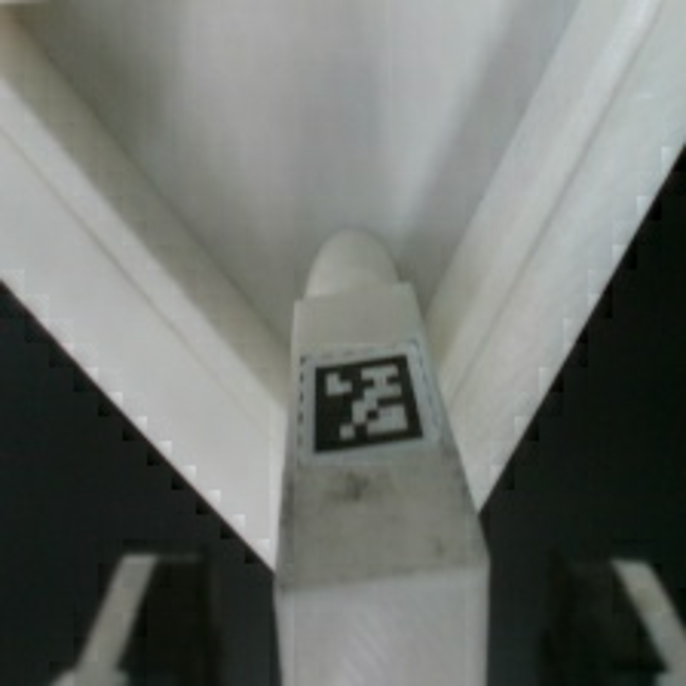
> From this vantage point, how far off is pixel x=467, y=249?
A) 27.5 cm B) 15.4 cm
B
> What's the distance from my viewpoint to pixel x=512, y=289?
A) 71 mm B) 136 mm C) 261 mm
B
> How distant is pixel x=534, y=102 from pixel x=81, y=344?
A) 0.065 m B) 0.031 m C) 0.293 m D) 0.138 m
D
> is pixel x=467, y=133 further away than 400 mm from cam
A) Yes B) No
B
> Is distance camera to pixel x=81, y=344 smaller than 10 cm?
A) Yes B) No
B
